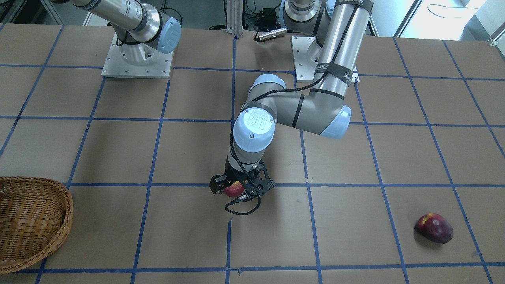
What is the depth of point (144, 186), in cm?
83.6
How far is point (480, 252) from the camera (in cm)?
78.6
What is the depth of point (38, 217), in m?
0.758
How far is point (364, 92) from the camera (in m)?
1.065
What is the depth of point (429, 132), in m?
0.986
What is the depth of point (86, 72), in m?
1.050
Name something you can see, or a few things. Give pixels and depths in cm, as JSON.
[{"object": "aluminium frame post", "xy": [234, 8], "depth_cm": 109.2}]
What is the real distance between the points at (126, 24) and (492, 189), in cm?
122.2
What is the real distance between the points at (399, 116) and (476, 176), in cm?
30.7
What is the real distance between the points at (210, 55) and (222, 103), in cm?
25.6
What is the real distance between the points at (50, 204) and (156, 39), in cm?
57.6
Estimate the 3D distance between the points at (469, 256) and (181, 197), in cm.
84.4
